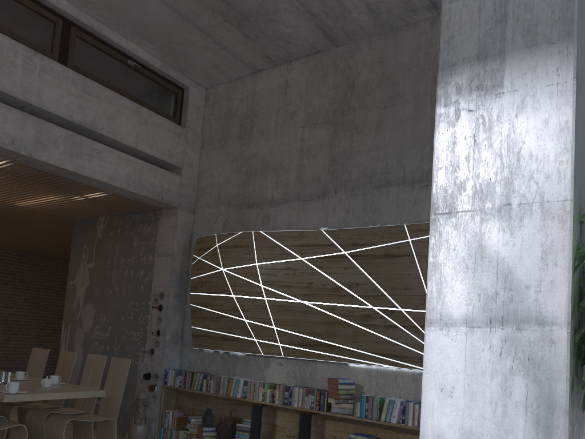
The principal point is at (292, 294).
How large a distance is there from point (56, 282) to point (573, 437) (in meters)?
14.3

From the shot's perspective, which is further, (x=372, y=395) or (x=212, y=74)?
(x=212, y=74)

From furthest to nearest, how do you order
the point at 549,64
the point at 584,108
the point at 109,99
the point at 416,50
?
the point at 109,99
the point at 416,50
the point at 584,108
the point at 549,64

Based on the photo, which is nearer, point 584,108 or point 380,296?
point 584,108

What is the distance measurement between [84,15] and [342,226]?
3855mm

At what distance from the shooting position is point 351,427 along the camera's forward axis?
17.8 feet

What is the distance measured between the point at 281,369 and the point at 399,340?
1554 mm

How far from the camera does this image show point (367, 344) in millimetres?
5364

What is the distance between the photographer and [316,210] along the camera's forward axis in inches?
237

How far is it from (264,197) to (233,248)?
0.80 meters

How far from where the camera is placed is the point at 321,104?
6160mm

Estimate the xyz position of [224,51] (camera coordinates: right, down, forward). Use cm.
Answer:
(-86, -311, 639)

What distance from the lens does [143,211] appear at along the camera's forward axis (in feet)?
24.3

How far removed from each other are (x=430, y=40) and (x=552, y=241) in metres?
4.84

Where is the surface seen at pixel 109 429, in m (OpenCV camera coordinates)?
(-2.01, 1.48, 5.52)

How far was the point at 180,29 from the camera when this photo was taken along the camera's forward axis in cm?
600

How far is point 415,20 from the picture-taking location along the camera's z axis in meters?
5.53

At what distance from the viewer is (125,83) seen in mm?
6386

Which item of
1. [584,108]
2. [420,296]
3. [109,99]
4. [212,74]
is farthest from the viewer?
[212,74]

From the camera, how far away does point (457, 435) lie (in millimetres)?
1494

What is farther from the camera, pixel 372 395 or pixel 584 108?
pixel 372 395

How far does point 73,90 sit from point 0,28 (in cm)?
86

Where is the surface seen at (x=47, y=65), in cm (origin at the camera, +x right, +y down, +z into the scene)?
(-266, -249, 545)
